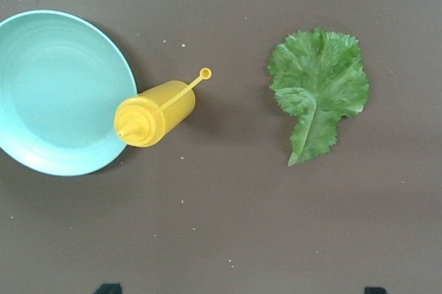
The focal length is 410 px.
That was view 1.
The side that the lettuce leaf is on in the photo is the right.
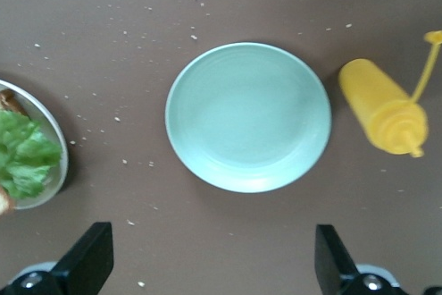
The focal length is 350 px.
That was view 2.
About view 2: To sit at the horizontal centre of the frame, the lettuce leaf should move right.
